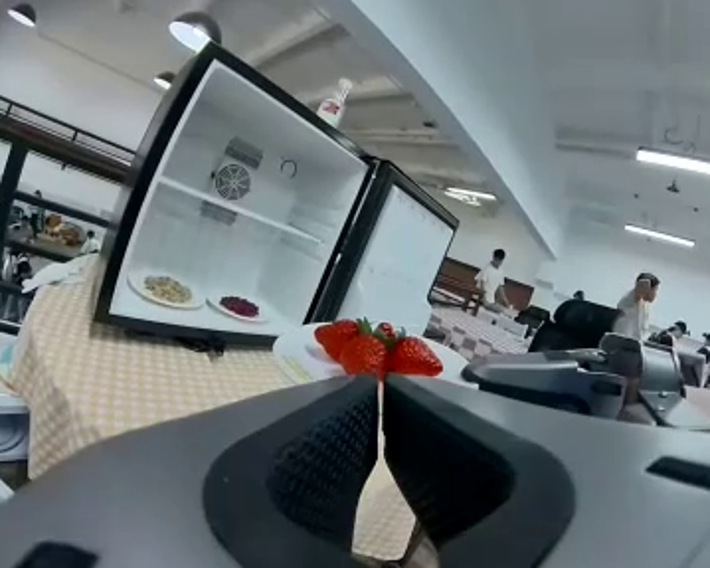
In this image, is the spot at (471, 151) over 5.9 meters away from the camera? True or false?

false

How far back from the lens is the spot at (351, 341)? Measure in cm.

21.6 centimeters

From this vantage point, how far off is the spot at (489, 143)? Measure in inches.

92.1 inches

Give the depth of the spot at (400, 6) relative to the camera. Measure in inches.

49.7 inches

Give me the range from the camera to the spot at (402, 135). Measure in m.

4.860 meters

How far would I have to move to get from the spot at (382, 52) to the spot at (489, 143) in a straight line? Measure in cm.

139.2 centimeters

